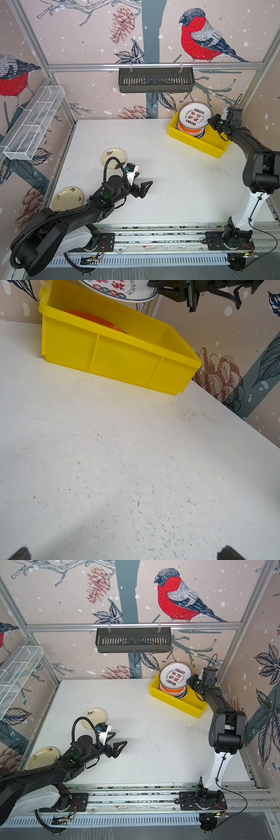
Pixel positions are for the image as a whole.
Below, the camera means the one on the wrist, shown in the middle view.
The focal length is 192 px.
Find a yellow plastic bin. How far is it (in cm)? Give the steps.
Pixel: (118, 356)
Edges: (41, 316), (200, 358)
Span in pixels = sqrt((200 - 41)**2 + (358 - 316)**2) = 164 px
Actual span ~ 35.2 cm
Distance from the camera = focal length * actual span / span in pixels = 192 * 35.2 / 164 = 41.2 cm
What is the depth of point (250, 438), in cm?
52.4
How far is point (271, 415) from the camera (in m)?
0.59
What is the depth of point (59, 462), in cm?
25.4
